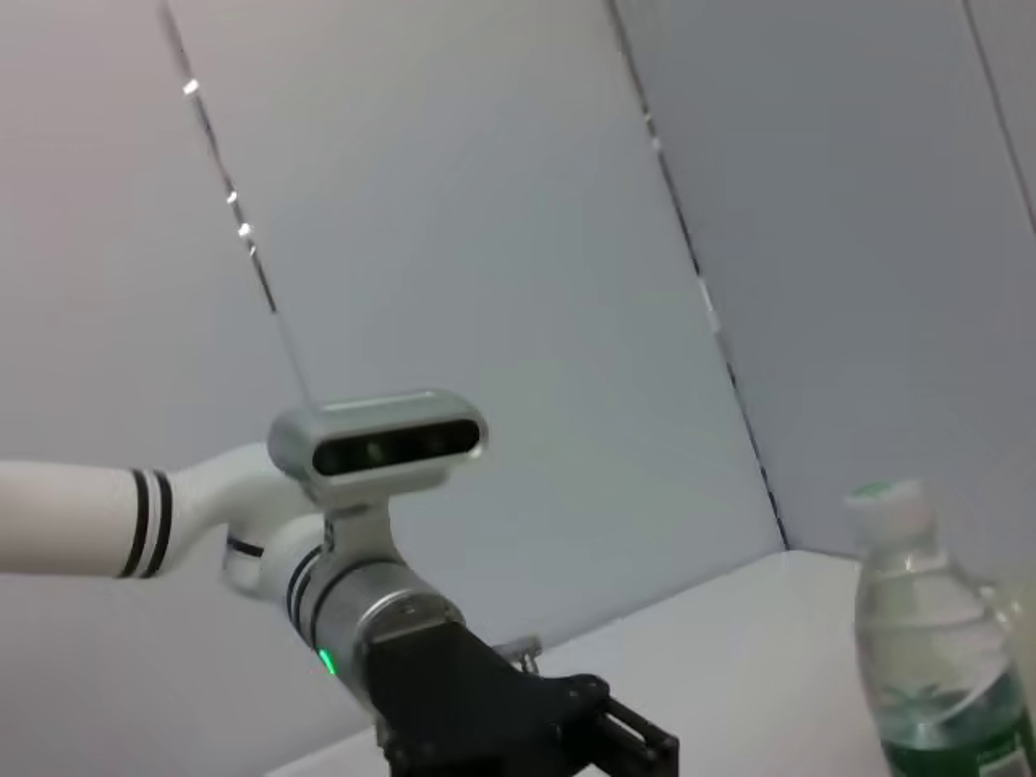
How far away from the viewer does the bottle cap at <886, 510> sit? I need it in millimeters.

391 mm

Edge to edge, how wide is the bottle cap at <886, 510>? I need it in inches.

1.1 in

